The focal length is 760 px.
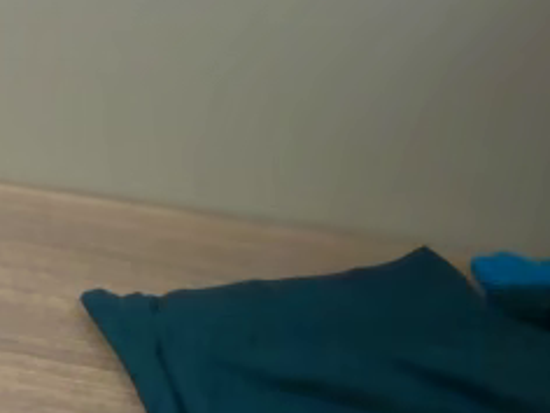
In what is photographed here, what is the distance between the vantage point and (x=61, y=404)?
0.381 m

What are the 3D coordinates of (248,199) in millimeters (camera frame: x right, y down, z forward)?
(-24, -6, 628)

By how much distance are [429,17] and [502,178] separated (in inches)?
5.64

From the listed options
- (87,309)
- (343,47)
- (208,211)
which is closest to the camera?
(87,309)

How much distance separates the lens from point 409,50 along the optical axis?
58.6 cm

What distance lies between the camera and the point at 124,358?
417mm

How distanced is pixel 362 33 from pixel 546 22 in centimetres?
12.7

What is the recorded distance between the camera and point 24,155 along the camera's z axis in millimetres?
598

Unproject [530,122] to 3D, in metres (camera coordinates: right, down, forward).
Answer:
(0.186, -0.063, 0.615)

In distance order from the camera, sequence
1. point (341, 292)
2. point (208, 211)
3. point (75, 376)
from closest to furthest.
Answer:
point (75, 376) → point (341, 292) → point (208, 211)

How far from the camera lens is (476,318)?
1.735 ft

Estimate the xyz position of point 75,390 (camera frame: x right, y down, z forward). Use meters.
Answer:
(-0.107, 0.099, 0.393)

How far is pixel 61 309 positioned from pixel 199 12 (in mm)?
243

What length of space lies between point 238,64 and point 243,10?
0.040 m

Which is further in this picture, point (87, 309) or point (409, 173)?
point (409, 173)

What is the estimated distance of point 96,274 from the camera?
50.8 centimetres

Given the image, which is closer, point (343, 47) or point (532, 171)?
point (343, 47)

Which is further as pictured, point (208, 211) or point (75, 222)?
point (208, 211)

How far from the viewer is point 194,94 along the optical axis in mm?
587

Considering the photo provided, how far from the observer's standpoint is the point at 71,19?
0.555 m

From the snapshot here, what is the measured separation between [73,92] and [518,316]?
35.7 cm

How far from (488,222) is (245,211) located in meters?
0.193

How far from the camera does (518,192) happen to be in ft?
2.100
